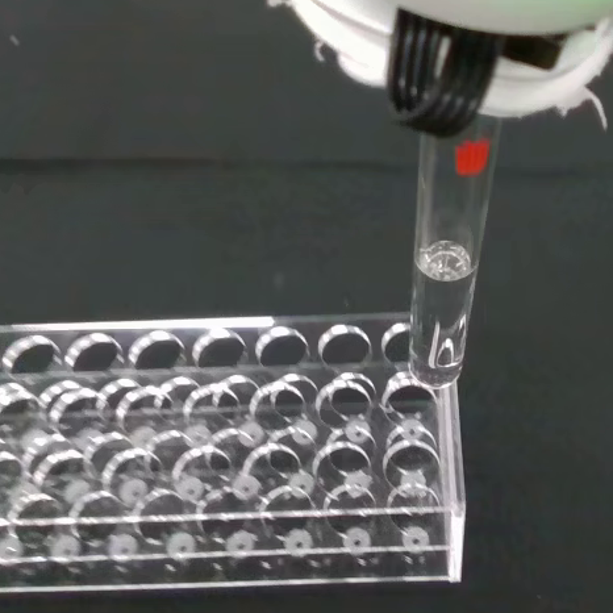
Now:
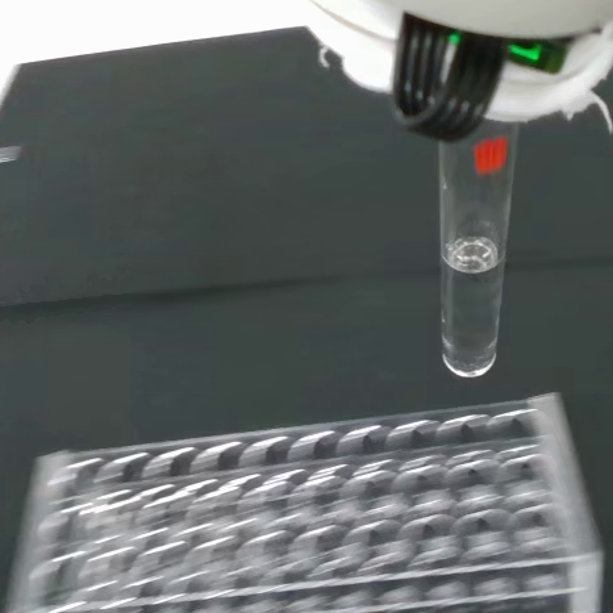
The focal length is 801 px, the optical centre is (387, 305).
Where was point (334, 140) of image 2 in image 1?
[251, 12]
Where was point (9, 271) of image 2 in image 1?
out of view
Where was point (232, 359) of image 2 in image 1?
[91, 247]
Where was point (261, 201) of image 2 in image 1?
[154, 72]
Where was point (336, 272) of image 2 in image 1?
[230, 160]
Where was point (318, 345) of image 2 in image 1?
[198, 240]
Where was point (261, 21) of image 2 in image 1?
out of view
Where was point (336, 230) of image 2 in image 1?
[237, 113]
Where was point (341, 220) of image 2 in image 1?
[245, 101]
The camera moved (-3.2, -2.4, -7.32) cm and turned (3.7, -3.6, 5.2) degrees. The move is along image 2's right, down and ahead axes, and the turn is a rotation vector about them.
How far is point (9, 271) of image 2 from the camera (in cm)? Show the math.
In image 1: out of view, so can't triangulate
Depth ≈ 59.6 cm
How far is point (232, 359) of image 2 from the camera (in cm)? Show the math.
In image 1: (91, 247)
Lens distortion: small
Corrected for the turn = (91, 247) rotated by (-3.7, 3.6, -5.2) degrees = (146, 324)
Parallax in x = 146 − 232 = -86 px
Pixels from centre = 146 − 387 = -241 px
Depth = (focal length × move right − pixels from centre × move ahead) ÷ parallax = (801 × (-3.2) − (-241) × (-7.32)) ÷ (-86) = (-2563.2 − 1764.12) ÷ (-86) = -4327.32 ÷ (-86) = 50.3 cm
